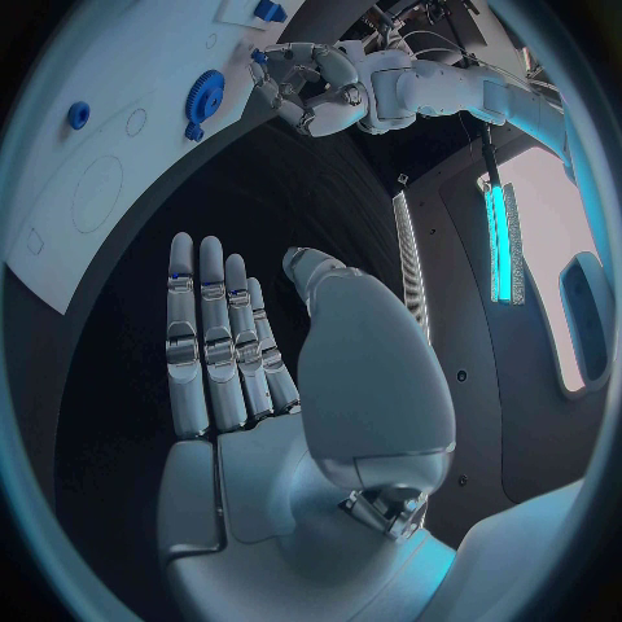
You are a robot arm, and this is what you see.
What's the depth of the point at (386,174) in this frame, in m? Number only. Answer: 2.31
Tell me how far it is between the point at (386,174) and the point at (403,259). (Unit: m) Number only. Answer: 1.23
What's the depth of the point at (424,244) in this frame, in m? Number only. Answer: 1.90
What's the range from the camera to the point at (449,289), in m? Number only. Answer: 1.49
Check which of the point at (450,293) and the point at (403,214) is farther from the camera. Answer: point at (403,214)
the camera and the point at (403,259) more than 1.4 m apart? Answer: Yes.
